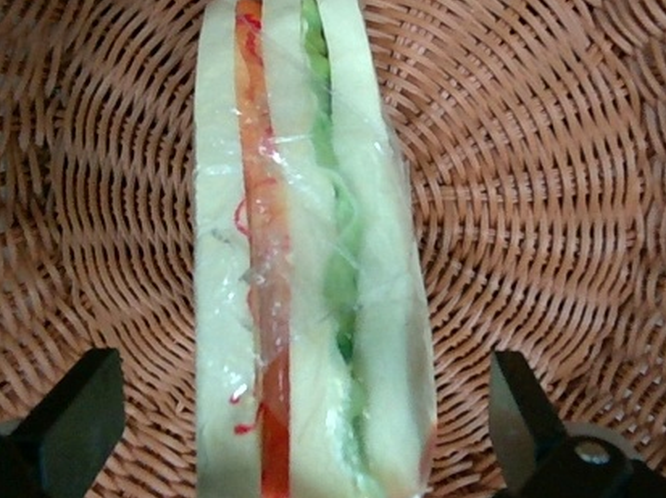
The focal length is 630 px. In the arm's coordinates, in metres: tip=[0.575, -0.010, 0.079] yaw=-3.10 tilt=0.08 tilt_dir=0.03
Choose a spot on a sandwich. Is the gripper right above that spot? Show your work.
Sandwich: pixel (305, 297)
Going straight down, the gripper lands at: (311, 360)
Error right in the image ≈ 0.003 m
Error up in the image ≈ 0.028 m
Image right, in the arm's axes = (cos(yaw), sin(yaw)) = (cos(-3.10), sin(-3.10)) = (-0.999, -0.042)
Image up, in the arm's axes = (-sin(yaw), cos(yaw)) = (0.042, -0.999)
Move = error right × image right + error up × image up = 0.003 × (-0.999, -0.042) + 0.028 × (0.042, -0.999) = (-0.002, -0.028) m
Goal = tip + move = (0.575, -0.010) + (-0.002, -0.028) = (0.573, -0.038) m
Distance to move = √((-0.002)² + (-0.028)²) = 0.028 m
Lined up (within 0.02 m)? 0.028 ≥ 0.02, so no
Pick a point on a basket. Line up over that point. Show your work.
Basket: pixel (611, 168)
Going straight down, the gripper lands at: (311, 360)
Error right in the image ≈ 0.095 m
Error up in the image ≈ 0.040 m
Image right, in the arm's axes = (cos(yaw), sin(yaw)) = (cos(-3.10), sin(-3.10)) = (-0.999, -0.042)
Image up, in the arm's axes = (-sin(yaw), cos(yaw)) = (0.042, -0.999)
Move = error right × image right + error up × image up = 0.095 × (-0.999, -0.042) + 0.040 × (0.042, -0.999) = (-0.093, -0.044) m
Goal = tip + move = (0.575, -0.010) + (-0.093, -0.044) = (0.482, -0.054) m
Distance to move = √((-0.093)² + (-0.044)²) = 0.103 m
Lined up before moving (within 0.02 m)? 0.103 ≥ 0.02, so no
